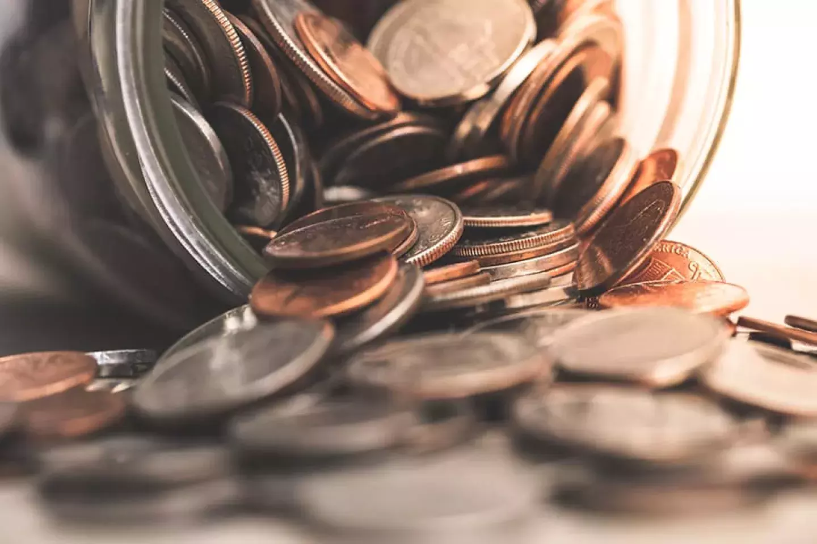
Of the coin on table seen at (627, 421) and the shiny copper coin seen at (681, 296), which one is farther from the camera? the shiny copper coin
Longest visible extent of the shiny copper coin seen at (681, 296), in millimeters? 20 millimeters
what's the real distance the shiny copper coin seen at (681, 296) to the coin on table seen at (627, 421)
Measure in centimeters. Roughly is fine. 4 centimeters
